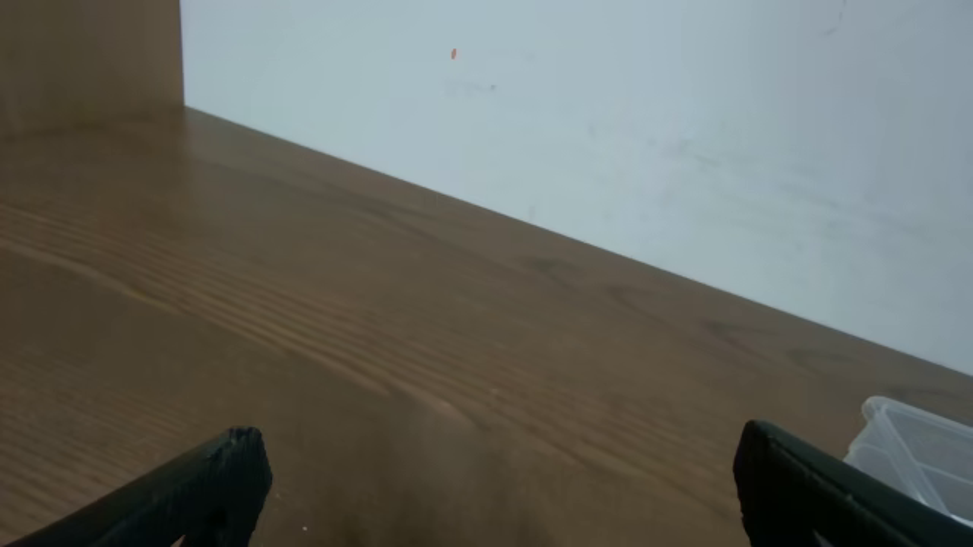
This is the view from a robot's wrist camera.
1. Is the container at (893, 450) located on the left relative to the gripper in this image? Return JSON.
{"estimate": false}
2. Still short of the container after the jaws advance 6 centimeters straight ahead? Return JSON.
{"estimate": true}
